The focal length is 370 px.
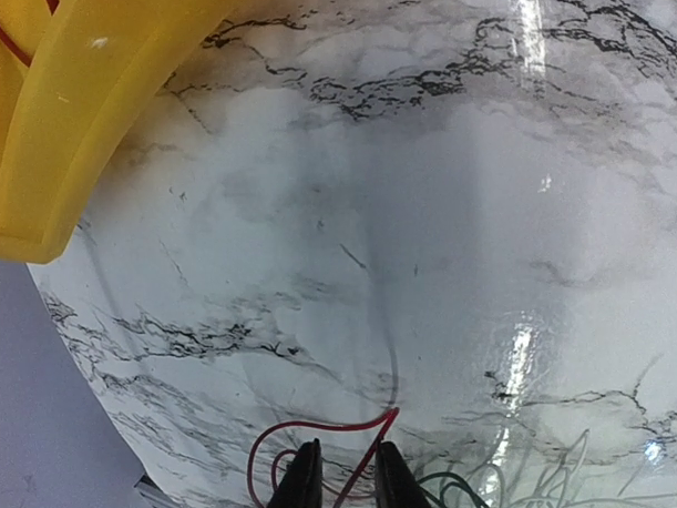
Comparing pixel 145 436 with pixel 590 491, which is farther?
pixel 145 436

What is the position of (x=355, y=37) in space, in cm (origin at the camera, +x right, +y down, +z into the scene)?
(0.4, -5.0, 7.6)

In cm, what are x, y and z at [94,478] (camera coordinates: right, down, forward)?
(-23.8, 21.5, 26.3)

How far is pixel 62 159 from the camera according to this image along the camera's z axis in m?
0.073

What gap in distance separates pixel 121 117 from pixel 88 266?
0.110 m

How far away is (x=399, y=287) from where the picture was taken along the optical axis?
0.102m

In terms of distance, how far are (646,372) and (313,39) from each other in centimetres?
13.6

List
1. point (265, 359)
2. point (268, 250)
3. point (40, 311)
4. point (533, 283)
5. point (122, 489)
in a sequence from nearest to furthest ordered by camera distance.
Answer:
point (533, 283), point (268, 250), point (265, 359), point (40, 311), point (122, 489)

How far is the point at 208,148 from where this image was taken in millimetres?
101

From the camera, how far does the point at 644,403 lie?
9.0cm

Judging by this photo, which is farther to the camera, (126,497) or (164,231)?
(126,497)

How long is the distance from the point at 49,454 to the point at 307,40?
1.147ft

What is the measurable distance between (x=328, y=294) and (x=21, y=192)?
9.5 cm

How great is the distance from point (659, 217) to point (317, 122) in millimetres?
90

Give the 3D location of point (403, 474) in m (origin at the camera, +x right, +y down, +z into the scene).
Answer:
(0.014, 0.048, 0.071)

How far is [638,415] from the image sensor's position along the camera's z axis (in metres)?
0.093

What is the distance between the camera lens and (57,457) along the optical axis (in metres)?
0.226

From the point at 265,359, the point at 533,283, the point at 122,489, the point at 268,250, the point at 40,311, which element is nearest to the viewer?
the point at 533,283

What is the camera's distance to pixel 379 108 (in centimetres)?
8.2

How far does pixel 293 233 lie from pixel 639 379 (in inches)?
4.69

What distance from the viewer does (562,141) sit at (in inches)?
2.82

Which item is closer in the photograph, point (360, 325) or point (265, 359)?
point (360, 325)

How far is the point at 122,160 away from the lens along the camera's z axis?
0.373 feet
